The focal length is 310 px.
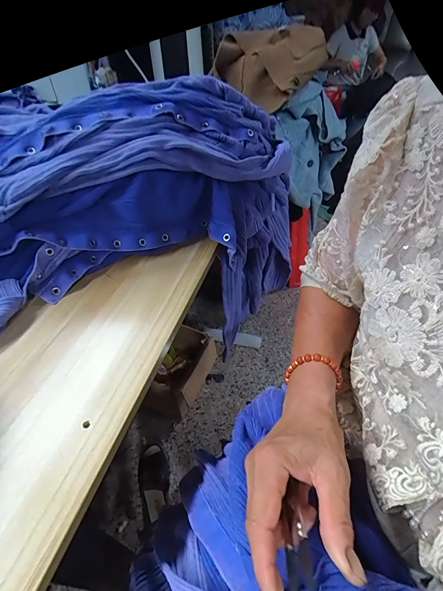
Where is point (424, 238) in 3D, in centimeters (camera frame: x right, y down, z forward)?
(14.2, -3.9, 22.0)

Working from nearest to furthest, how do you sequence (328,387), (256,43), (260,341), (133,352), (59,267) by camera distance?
(328,387)
(133,352)
(59,267)
(256,43)
(260,341)

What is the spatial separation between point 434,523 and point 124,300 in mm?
396

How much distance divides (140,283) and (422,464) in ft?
1.257

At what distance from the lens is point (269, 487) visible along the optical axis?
0.734 feet

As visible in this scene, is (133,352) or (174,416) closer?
(133,352)

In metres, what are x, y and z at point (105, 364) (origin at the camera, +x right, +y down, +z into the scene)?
(-0.134, 0.080, 0.365)

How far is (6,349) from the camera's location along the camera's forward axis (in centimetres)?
38.5

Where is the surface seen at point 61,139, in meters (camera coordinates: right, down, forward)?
(-0.210, -0.204, 0.412)

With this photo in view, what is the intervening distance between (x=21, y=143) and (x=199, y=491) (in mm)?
493

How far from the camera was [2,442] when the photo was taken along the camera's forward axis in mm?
306

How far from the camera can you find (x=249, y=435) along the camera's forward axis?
1.224 ft

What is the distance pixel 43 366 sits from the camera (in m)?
0.365

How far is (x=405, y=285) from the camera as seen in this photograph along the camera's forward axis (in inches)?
9.12

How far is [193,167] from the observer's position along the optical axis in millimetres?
451

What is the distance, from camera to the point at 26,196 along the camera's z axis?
0.399 meters

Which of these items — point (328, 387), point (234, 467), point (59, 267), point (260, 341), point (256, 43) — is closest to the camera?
point (328, 387)

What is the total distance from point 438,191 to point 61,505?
37.6 centimetres

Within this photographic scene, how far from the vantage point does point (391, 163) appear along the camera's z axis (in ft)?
0.736

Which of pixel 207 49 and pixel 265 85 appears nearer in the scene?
pixel 265 85

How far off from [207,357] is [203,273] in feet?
1.866

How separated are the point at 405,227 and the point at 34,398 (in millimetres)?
385

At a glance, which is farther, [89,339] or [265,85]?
[265,85]
